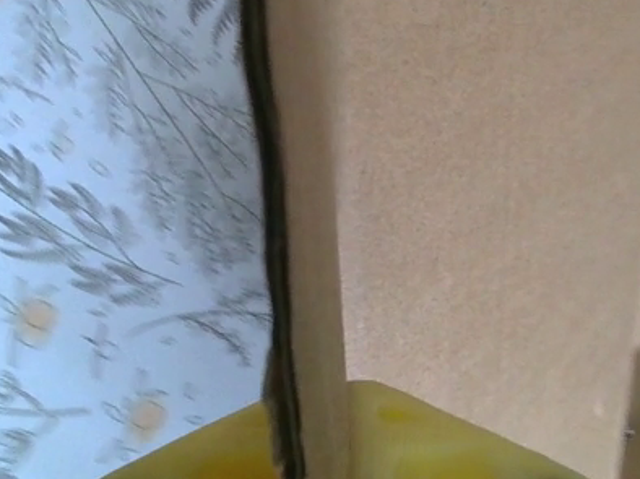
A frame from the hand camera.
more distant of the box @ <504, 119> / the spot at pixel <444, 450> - The box @ <504, 119>
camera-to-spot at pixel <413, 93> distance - 116 mm
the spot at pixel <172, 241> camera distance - 268 mm
